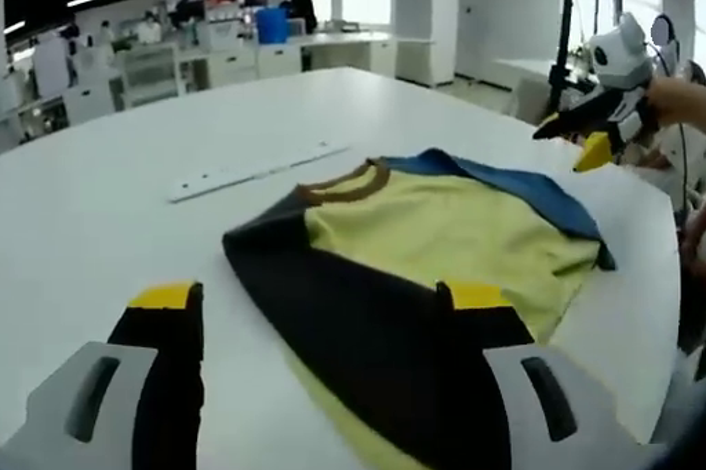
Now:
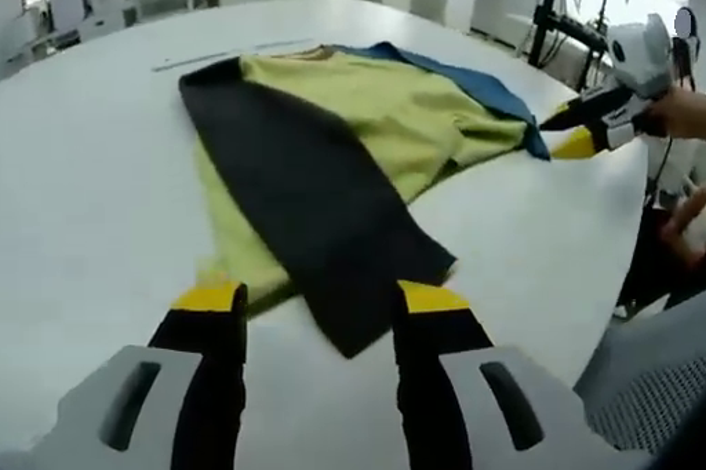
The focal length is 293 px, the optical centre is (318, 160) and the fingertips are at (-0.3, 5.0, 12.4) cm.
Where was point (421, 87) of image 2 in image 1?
[500, 219]
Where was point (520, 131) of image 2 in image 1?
[596, 252]
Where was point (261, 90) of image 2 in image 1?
[344, 269]
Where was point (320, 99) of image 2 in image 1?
[409, 266]
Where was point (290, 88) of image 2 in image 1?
[374, 258]
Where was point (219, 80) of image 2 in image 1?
[277, 248]
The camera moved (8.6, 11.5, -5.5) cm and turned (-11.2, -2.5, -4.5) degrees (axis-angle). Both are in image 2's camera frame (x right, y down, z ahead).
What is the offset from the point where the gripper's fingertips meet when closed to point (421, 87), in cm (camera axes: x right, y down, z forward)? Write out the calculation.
Same point in image 1: (500, 219)
Lens distortion: too large to triangulate
Depth by eye ≈ 32.2 cm
Right of the camera ≈ 12.0 cm
Down from the camera ≈ -8.6 cm
Offset = (right, down, depth) − fingertips = (12.0, -8.6, 32.2) − (-0.3, 5.0, 12.4) = (12.3, -13.6, 19.8) cm
Between the fingers? no
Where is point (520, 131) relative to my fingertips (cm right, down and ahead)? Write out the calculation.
Same point in image 1: (596, 252)
Lens distortion: too large to triangulate
Depth by eye ≈ 25.1 cm
Right of the camera ≈ 20.9 cm
Down from the camera ≈ -3.0 cm
Offset = (right, down, depth) − fingertips = (20.9, -3.0, 25.1) − (-0.3, 5.0, 12.4) = (21.2, -8.0, 12.7) cm
Between the fingers? no
